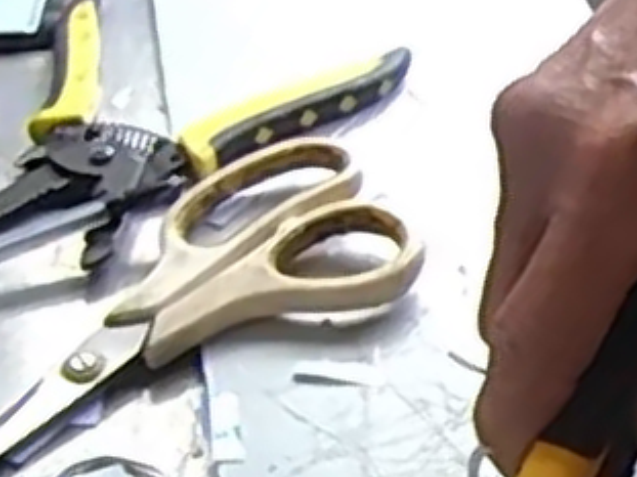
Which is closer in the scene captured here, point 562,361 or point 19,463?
point 562,361

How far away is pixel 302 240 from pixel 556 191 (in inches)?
5.41

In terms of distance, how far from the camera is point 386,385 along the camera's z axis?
1.237ft

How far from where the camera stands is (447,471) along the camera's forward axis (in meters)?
0.352

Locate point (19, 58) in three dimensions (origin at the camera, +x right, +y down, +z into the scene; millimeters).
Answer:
(-113, -68, 504)

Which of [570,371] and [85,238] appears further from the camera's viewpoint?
[85,238]

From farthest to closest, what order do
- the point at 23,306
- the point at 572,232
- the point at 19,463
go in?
1. the point at 23,306
2. the point at 19,463
3. the point at 572,232

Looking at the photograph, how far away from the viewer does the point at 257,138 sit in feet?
1.520

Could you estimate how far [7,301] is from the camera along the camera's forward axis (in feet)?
1.353

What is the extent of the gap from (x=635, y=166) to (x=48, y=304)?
205mm

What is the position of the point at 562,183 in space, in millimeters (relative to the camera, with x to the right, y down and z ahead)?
(50, -12, 285)

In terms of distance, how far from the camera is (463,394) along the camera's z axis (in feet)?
1.229

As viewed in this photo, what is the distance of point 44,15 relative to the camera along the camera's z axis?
535 millimetres

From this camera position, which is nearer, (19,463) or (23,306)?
(19,463)

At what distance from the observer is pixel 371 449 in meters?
0.358

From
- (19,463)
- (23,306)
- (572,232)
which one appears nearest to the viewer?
(572,232)

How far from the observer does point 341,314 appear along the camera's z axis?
399 millimetres

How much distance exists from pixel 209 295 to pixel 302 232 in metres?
0.039

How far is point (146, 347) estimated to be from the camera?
380mm

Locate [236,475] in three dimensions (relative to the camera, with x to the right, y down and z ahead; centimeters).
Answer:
(-2.1, 6.1, 35.2)

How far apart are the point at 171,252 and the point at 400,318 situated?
71 mm

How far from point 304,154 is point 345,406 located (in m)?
0.105

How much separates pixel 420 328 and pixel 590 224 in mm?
125
